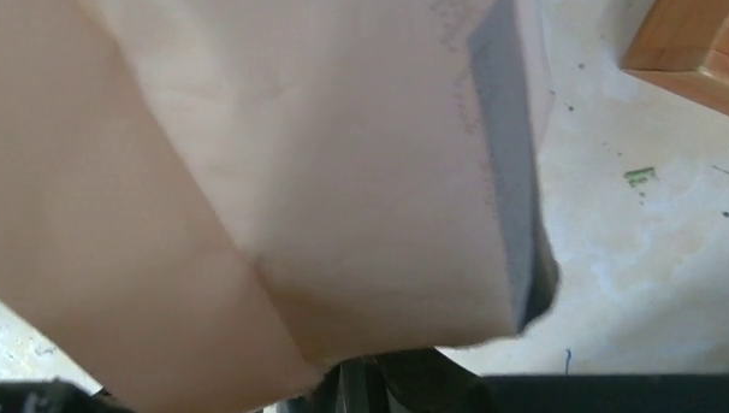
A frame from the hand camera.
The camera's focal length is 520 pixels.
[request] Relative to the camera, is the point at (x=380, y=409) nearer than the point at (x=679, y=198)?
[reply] yes
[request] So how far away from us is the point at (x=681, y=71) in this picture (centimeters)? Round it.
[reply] 15 cm
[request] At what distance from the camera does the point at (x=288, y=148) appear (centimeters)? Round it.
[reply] 5 cm
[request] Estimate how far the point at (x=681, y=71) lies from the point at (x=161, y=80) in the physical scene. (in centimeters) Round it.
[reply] 15 cm
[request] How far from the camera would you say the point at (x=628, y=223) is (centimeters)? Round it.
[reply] 21 cm
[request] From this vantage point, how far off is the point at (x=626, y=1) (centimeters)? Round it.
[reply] 19 cm
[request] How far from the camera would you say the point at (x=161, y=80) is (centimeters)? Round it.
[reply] 5 cm
